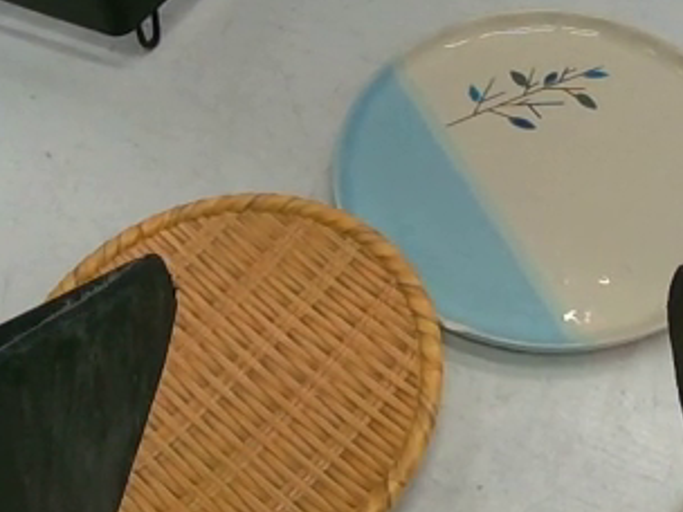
Question: Which is farther out, the point at (356, 124) or the round woven orange plate at (263, 387)?
Answer: The point at (356, 124)

Question: Can you measure the round woven orange plate at (263, 387) to the point at (221, 239)?
Answer: Approx. 7.4 cm

Question: Estimate the camera's range to the cream-blue plate at (556, 174).
Answer: Approx. 41.7 cm

Question: Give the depth of the point at (419, 259) relative to the camera.
Answer: Approx. 40.1 cm

